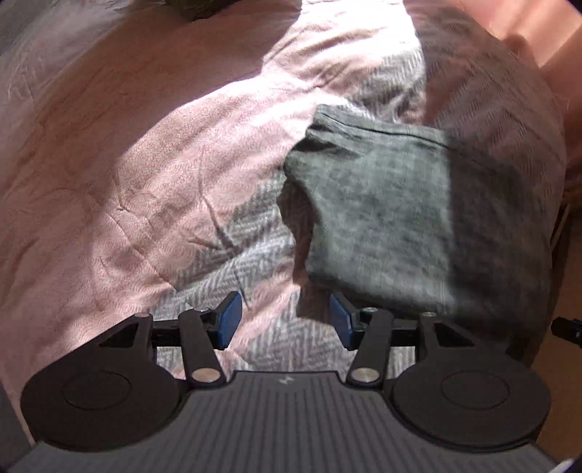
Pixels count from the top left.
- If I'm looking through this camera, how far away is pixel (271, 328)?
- 20.4 cm.
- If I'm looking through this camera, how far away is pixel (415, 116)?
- 27.3 cm.
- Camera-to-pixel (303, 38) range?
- 29.8 cm.
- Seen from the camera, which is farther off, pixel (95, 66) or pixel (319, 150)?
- Pixel (95, 66).
